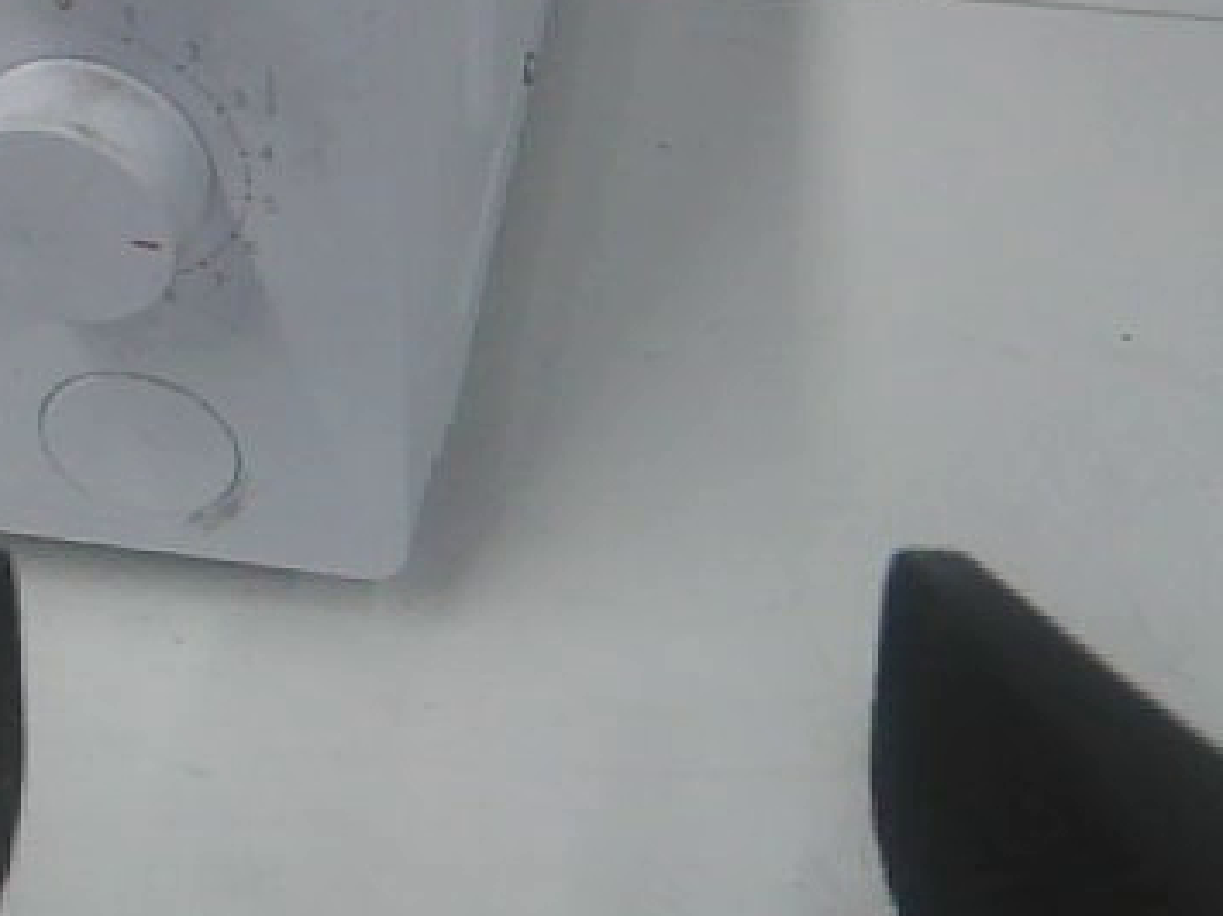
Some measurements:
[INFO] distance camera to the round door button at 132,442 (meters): 0.297
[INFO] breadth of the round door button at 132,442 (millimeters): 35
